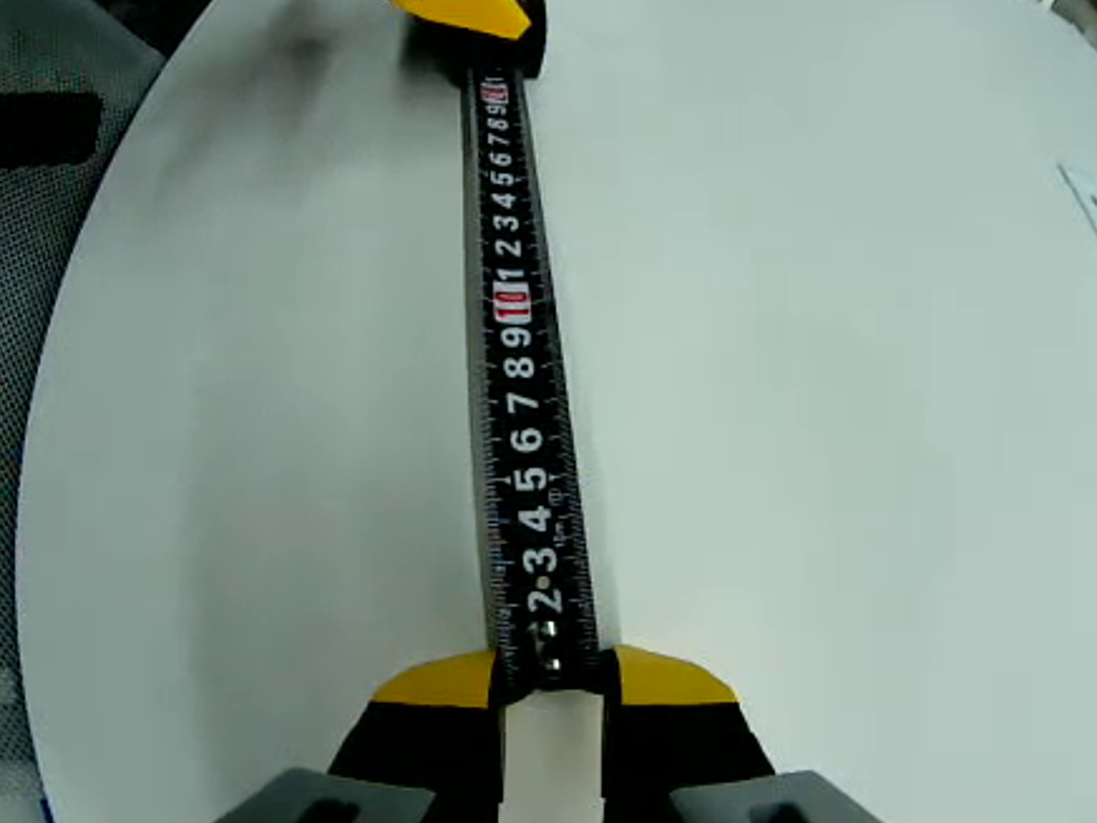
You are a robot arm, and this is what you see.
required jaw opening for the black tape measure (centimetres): 2.2
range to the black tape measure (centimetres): 10.9
